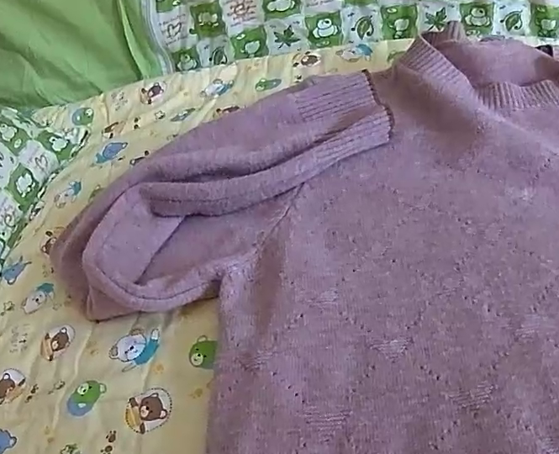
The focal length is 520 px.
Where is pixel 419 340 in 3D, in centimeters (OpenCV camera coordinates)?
(7.6, 6.1, 27.0)

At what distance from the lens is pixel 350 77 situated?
469 millimetres

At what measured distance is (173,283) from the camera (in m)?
0.37

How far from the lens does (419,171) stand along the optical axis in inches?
15.45

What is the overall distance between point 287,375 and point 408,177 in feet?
0.62

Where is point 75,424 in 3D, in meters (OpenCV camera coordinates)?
(-0.162, 0.134, 0.352)

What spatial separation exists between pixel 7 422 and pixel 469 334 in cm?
36.8

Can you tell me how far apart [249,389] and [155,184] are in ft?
0.71

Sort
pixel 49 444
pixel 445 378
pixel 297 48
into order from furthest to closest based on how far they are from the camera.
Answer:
pixel 297 48 > pixel 49 444 > pixel 445 378

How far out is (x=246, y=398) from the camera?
0.27 m

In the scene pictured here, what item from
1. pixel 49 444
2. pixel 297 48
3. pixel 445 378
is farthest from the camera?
pixel 297 48

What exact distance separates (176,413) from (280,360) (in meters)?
0.10

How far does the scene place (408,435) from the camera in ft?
0.75

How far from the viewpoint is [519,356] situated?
0.812 ft

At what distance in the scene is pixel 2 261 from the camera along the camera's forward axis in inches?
21.60

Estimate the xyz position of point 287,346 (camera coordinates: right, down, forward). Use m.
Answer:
(0.004, 0.067, 0.287)

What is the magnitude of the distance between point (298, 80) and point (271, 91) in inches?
1.25

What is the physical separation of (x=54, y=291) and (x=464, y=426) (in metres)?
0.41

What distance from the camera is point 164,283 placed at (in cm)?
37.6

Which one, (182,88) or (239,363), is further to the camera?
(182,88)

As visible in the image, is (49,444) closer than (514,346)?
No

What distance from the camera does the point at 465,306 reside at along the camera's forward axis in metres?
0.28
